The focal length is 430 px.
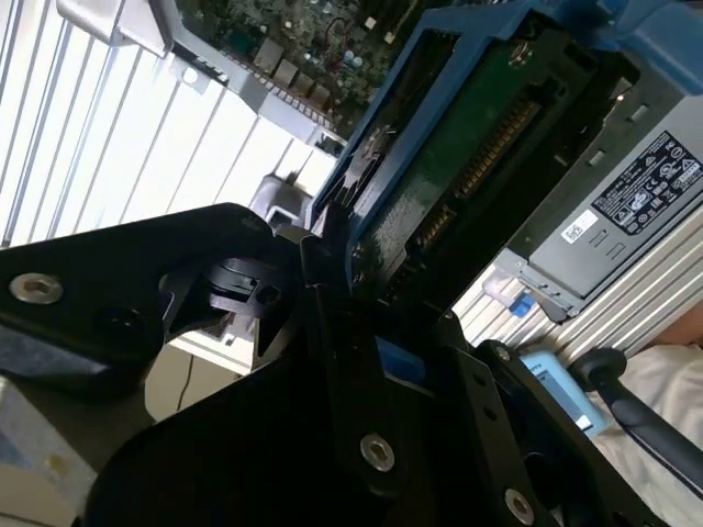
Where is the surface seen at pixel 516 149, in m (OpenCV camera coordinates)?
(0.034, -0.024, 0.090)

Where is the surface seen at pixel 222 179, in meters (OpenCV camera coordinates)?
(-0.139, -0.094, 0.463)

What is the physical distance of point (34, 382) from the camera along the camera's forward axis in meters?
0.060

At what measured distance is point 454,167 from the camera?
0.098 meters

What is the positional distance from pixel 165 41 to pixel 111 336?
24.9cm

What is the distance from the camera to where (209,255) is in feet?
0.296

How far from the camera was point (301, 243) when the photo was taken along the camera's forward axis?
0.114 m

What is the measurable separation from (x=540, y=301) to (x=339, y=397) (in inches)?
14.13

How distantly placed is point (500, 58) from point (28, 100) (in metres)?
0.488

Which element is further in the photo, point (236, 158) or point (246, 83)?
point (236, 158)

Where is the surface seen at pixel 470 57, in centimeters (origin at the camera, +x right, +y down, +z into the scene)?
(2.8, -5.0, 10.3)

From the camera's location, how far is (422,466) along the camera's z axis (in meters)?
0.076

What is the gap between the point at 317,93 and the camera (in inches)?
15.26

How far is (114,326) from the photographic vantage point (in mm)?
64

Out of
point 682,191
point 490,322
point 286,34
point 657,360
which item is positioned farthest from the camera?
point 657,360

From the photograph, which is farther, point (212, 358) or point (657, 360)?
point (657, 360)

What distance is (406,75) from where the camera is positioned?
0.499ft

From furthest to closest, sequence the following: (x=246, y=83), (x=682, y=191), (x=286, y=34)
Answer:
1. (x=286, y=34)
2. (x=682, y=191)
3. (x=246, y=83)

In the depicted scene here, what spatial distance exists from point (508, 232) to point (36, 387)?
0.091m

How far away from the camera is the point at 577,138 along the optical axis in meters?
0.088

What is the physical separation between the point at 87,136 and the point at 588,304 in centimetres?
49.7

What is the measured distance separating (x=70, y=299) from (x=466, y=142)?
0.270 ft

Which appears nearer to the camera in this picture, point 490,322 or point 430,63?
point 430,63
